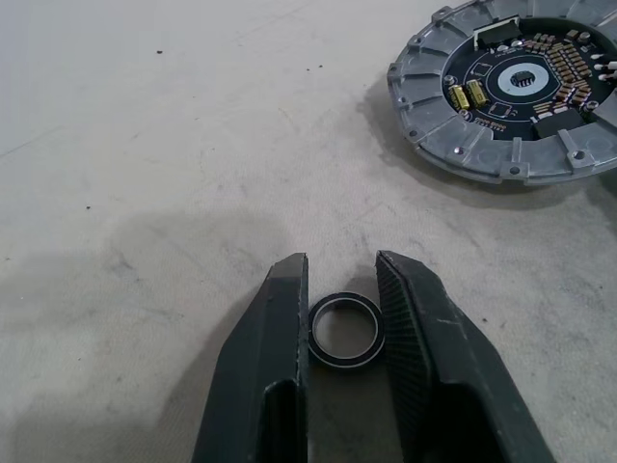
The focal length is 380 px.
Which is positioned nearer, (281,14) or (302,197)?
(302,197)

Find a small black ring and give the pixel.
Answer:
[346, 332]

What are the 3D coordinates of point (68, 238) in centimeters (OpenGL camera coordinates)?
(-7.6, -0.2, -12.1)

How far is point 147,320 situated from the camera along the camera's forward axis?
105 mm

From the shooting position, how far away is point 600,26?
12.2 centimetres

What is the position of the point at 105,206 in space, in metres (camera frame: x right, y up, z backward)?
(-0.068, 0.009, -0.128)

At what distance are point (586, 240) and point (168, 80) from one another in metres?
0.172

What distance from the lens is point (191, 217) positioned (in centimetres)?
12.2

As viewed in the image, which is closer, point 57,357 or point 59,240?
point 57,357

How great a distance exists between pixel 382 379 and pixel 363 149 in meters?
0.080

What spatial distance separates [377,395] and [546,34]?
0.135 metres

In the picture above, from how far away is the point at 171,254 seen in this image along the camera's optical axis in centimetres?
11.5

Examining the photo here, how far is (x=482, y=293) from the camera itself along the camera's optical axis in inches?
3.82

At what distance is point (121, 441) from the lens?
8.7 cm

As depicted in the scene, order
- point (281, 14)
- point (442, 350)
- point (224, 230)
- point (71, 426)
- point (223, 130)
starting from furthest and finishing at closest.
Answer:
point (281, 14), point (223, 130), point (224, 230), point (71, 426), point (442, 350)

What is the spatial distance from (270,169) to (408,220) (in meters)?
0.051

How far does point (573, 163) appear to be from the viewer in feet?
0.330

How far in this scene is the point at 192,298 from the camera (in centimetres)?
10.6
